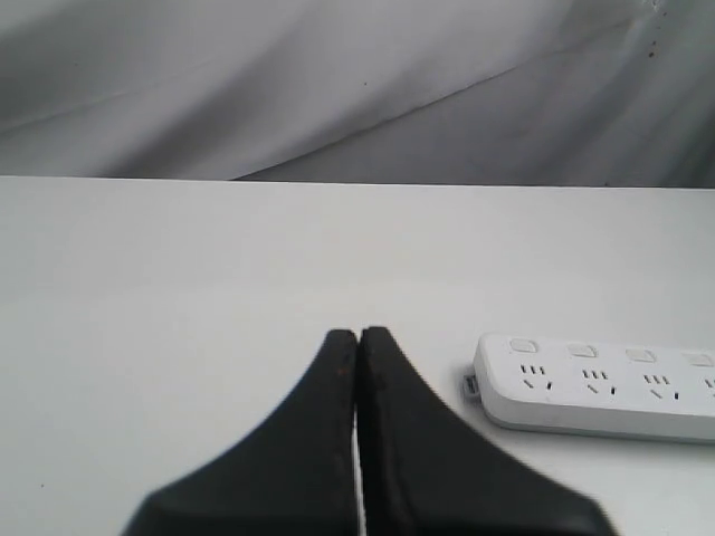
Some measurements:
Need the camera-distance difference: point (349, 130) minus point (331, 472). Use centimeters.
87.2cm

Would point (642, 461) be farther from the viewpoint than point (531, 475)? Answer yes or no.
yes

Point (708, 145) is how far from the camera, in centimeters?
109.3cm

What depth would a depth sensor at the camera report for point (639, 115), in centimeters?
103.5cm

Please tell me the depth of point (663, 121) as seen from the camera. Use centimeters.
104.9cm

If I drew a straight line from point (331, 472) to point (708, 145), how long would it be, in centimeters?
126.2cm

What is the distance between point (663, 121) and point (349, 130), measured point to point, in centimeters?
60.3cm

